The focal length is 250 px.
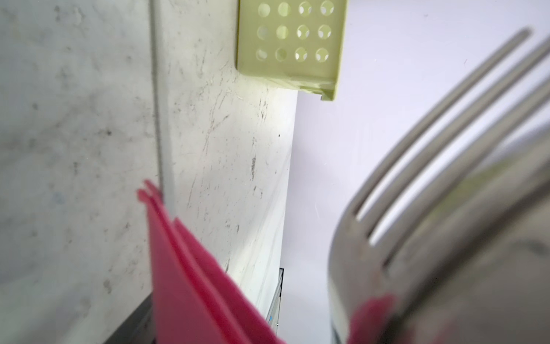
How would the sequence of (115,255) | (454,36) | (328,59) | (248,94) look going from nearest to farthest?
(115,255) → (328,59) → (248,94) → (454,36)

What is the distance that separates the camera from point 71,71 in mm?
74

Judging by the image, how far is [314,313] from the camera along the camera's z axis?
749 millimetres

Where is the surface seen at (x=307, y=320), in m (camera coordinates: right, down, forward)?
(0.093, 0.405, 0.757)

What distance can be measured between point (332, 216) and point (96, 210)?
25.96 inches

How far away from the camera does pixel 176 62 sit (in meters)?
0.126

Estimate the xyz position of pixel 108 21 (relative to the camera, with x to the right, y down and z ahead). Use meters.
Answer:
(-0.060, -0.051, 0.085)

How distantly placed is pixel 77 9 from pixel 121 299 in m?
0.108

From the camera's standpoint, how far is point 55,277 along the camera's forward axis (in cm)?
7.9

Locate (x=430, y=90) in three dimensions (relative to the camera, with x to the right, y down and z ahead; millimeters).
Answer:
(378, -188, 621)

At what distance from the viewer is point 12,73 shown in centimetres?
6.0

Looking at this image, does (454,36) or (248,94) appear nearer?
(248,94)

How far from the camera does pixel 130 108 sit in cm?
10.0

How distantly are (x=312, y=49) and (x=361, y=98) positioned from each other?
518mm

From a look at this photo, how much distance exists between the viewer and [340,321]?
7.8cm

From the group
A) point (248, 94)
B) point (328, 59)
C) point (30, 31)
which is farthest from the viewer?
point (248, 94)

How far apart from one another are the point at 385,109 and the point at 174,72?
62.6 centimetres

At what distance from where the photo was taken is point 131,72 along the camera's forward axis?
9.8 cm

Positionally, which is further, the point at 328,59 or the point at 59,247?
the point at 328,59

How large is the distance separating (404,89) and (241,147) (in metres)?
0.553

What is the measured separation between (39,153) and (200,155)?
0.323ft

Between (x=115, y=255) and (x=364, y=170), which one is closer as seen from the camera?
(x=115, y=255)

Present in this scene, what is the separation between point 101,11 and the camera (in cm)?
8.1
